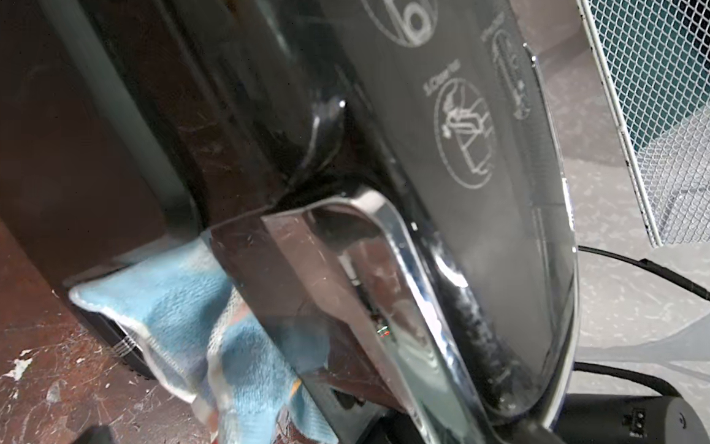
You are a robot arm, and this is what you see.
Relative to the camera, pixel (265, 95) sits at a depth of 0.067 m.
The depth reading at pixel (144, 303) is 0.159 m.
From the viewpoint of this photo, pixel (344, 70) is 0.069 m away.
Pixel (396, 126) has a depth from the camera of 0.075 m.
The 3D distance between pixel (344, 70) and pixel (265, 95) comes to 0.014 m.
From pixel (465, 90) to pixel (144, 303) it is 0.140 m.
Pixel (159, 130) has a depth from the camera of 0.089 m.
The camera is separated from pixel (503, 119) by 0.101 m.
